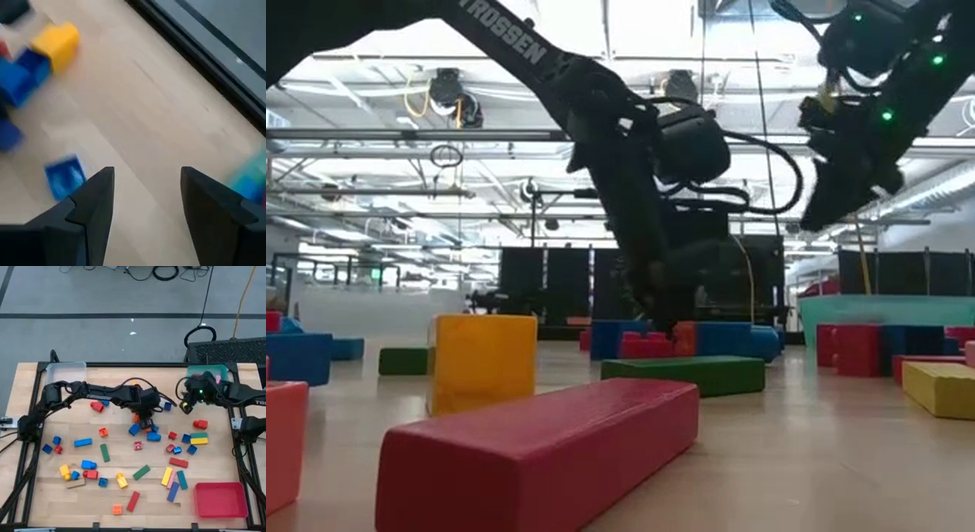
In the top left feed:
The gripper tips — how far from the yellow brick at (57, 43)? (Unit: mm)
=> 216 mm.
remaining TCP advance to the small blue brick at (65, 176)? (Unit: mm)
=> 96 mm.
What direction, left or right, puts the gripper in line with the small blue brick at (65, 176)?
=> Left.
